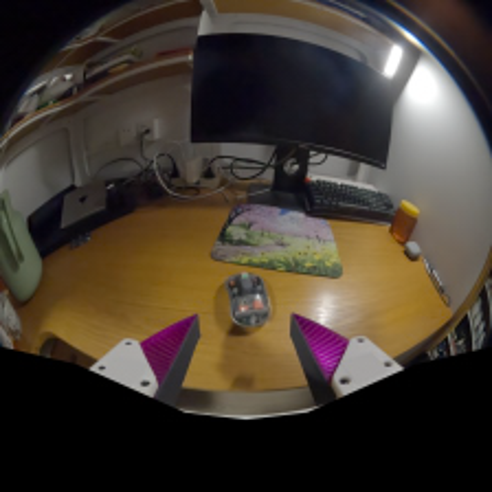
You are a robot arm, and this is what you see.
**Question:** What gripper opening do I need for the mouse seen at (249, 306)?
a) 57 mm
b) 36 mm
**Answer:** a

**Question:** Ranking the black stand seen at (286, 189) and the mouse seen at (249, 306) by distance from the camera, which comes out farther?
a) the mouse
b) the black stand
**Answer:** b

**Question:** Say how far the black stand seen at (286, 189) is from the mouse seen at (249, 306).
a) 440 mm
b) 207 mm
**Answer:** a

